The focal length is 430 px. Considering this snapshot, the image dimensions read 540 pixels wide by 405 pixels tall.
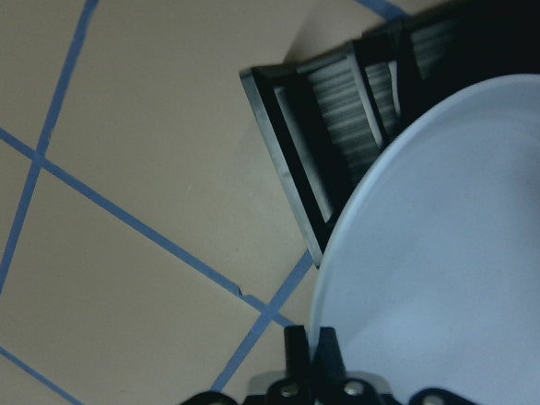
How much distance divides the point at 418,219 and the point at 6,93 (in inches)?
12.92

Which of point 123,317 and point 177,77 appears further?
point 123,317

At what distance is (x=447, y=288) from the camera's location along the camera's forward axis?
0.666 ft

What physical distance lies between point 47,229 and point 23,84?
0.128 m

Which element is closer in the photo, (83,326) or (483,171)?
(483,171)

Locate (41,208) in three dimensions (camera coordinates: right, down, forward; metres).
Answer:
(-0.202, 0.005, 0.380)

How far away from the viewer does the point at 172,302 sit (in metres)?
0.384

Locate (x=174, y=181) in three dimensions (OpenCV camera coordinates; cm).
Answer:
(-7.4, -1.6, 33.4)

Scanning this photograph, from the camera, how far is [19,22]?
1.034 feet

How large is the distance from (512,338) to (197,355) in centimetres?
27.7

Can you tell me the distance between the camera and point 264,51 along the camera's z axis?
0.280 m

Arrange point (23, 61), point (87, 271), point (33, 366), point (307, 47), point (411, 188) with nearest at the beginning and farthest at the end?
point (411, 188) < point (307, 47) < point (23, 61) < point (87, 271) < point (33, 366)

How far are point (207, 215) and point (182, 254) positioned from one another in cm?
4.6

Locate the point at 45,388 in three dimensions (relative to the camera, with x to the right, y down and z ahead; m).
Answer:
(-0.251, 0.209, 0.482)

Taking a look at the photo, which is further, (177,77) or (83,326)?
(83,326)

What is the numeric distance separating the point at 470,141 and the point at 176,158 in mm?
210

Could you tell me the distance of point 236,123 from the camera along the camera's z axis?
30.3 centimetres

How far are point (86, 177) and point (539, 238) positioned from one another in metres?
0.324

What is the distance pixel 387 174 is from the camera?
169 millimetres

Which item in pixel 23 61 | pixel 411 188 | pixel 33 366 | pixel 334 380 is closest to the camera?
pixel 334 380

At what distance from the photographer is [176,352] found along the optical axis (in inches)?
16.04

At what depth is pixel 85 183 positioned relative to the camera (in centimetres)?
35.8

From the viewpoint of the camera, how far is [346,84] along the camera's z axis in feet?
0.848
